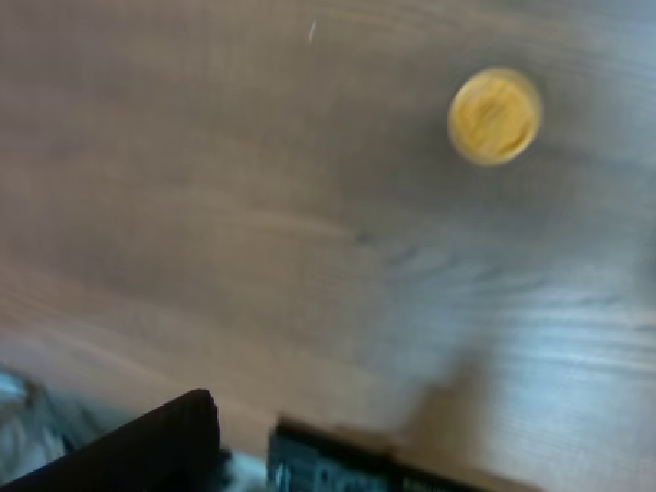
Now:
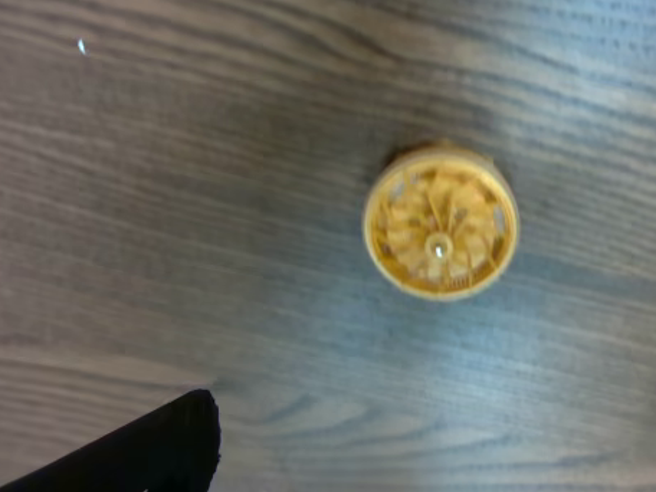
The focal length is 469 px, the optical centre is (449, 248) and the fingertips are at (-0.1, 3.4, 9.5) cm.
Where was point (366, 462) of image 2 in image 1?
[454, 300]
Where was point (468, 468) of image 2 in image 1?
[518, 307]
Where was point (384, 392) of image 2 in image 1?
[461, 243]
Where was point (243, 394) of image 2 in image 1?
[375, 246]
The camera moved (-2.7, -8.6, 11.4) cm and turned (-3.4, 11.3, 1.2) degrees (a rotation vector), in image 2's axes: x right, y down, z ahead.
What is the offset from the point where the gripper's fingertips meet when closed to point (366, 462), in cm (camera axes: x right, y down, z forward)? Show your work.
Same point in image 1: (454, 300)
Lens distortion: small
Without the rotation = (454, 300) rotated by (3.4, -11.3, -1.2) degrees = (361, 273)
Parallax in y = 273 − 462 = -189 px
Pixels from centre = 273 − 248 = 25 px
Depth = (focal length × move down − pixels from centre × move ahead) ÷ parallax = (469 × (-8.6) − 25 × 11.4) ÷ (-189) = (-4033.4 − 285) ÷ (-189) = -4318.4 ÷ (-189) = 22.8 cm
Right of the camera = (x − centre x) × depth ÷ focal length = (366 − 449) × 22.8 ÷ 469 = -4.0 cm
Down from the camera = (y − centre y) × depth ÷ focal length = (462 − 248) × 22.8 ÷ 469 = 10.4 cm
Offset = (right, down, depth) − fingertips = (-4.0, 10.4, 22.8) − (-0.1, 3.4, 9.5) = (-3.9, 7.0, 13.3) cm
Between the fingers? no
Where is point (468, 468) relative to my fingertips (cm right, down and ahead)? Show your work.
Same point in image 1: (518, 307)
Lens distortion: small
Without the rotation = (518, 307) rotated by (3.4, -11.3, -1.2) degrees = (426, 278)
Parallax in y = 278 − 468 = -190 px
Pixels from centre = 278 − 248 = 30 px
Depth = (focal length × move down − pixels from centre × move ahead) ÷ parallax = (469 × (-8.6) − 30 × 11.4) ÷ (-190) = (-4033.4 − 342) ÷ (-190) = -4375.4 ÷ (-190) = 23.0 cm
Right of the camera = (x − centre x) × depth ÷ focal length = (468 − 449) × 23.0 ÷ 469 = 0.9 cm
Down from the camera = (y − centre y) × depth ÷ focal length = (468 − 248) × 23.0 ÷ 469 = 10.8 cm
Offset = (right, down, depth) − fingertips = (0.9, 10.8, 23.0) − (-0.1, 3.4, 9.5) = (1.0, 7.4, 13.5) cm
Between the fingers? no
